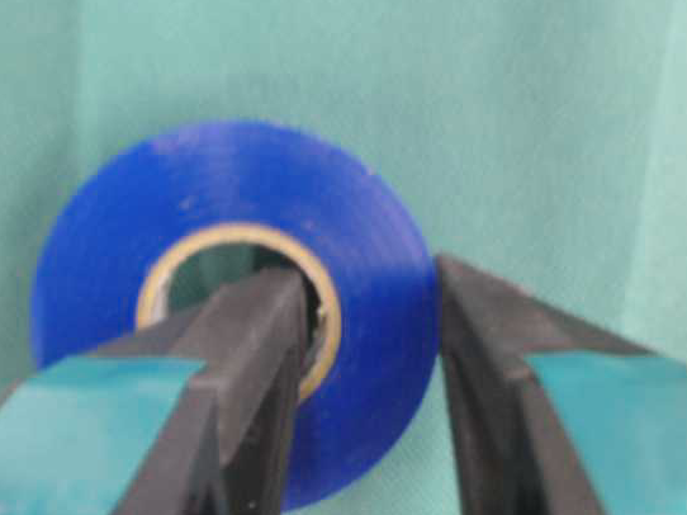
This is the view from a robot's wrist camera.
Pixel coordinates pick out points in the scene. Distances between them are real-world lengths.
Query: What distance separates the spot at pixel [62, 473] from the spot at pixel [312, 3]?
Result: Approximately 10.3 centimeters.
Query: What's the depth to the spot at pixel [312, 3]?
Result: Approximately 15.0 centimeters.
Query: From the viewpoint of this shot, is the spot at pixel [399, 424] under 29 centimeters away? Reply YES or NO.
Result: YES.
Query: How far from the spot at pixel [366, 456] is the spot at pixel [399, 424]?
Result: Approximately 0.8 centimeters.
